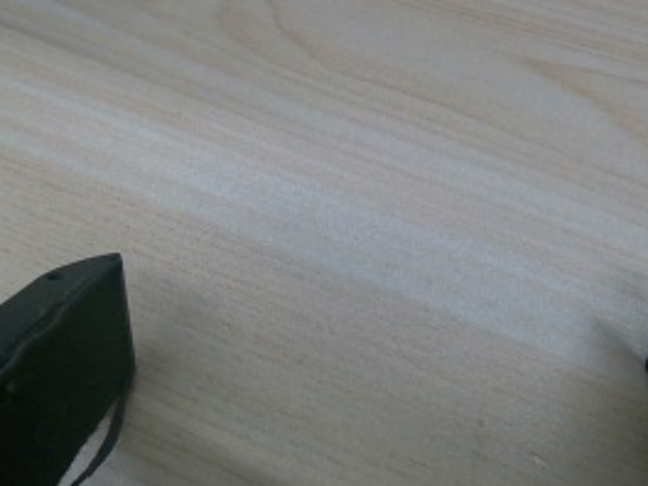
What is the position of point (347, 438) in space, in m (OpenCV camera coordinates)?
(0.004, 0.034, 0.092)

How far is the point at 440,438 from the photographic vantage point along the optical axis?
0.092 m

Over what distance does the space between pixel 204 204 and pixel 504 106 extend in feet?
0.237

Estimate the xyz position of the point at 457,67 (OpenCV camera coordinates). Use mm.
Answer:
(33, -43, 130)

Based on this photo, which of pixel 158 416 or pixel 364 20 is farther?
pixel 364 20

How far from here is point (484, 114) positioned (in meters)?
0.123

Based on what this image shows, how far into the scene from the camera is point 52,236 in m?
0.112

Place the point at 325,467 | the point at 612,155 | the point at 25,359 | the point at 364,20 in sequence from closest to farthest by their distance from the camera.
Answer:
the point at 25,359 → the point at 325,467 → the point at 612,155 → the point at 364,20

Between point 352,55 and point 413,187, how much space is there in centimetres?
4.1

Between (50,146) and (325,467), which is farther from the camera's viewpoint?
(50,146)

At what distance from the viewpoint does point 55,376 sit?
6.4 centimetres

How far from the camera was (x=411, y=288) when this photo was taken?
0.104 m

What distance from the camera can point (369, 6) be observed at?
14.0 cm

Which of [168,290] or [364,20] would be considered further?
[364,20]

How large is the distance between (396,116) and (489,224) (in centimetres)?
3.4

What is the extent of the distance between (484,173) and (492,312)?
0.105 ft

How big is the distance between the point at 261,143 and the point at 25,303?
0.219 feet

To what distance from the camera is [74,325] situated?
6.7 centimetres

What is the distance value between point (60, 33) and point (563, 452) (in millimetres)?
149

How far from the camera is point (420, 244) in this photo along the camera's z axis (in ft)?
0.355

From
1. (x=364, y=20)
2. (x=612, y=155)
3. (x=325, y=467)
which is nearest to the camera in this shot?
(x=325, y=467)

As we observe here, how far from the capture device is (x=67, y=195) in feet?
0.381

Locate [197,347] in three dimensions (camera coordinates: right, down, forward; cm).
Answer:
(-2.3, 1.9, 10.0)
